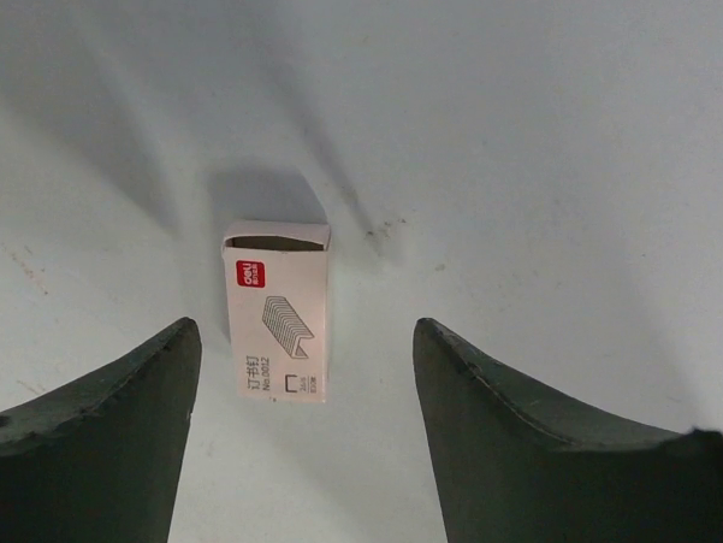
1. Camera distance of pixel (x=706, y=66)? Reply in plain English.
Roughly 13.6 cm from the viewpoint.
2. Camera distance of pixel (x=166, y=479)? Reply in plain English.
Roughly 11.2 cm from the viewpoint.
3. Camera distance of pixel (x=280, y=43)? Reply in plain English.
Roughly 13.4 cm from the viewpoint.
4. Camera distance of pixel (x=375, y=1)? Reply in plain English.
Roughly 13.0 cm from the viewpoint.
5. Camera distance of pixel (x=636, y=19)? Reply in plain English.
Roughly 13.2 cm from the viewpoint.
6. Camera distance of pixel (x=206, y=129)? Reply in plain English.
Roughly 14.5 cm from the viewpoint.
